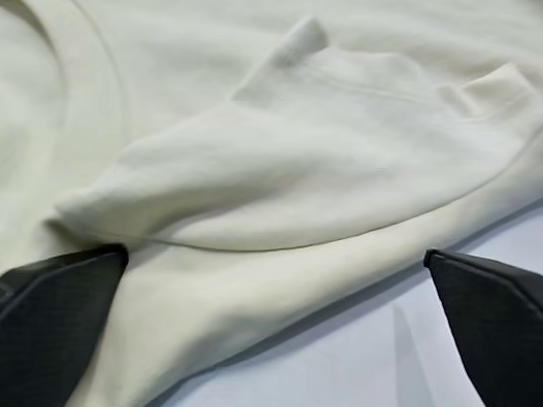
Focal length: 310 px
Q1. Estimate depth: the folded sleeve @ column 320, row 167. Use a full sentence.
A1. The estimated depth of the folded sleeve @ column 320, row 167 from the camera is 0.108 meters.

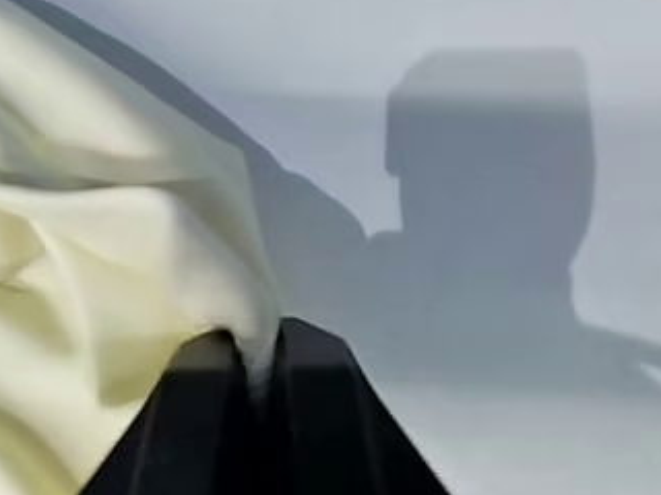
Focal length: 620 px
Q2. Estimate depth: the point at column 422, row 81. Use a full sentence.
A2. The estimated depth of the point at column 422, row 81 from the camera is 0.164 meters.

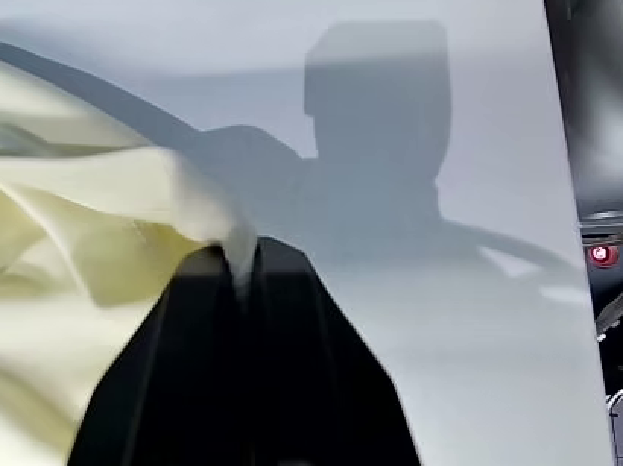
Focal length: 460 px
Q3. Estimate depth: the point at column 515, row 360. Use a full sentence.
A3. The estimated depth of the point at column 515, row 360 from the camera is 0.144 meters.

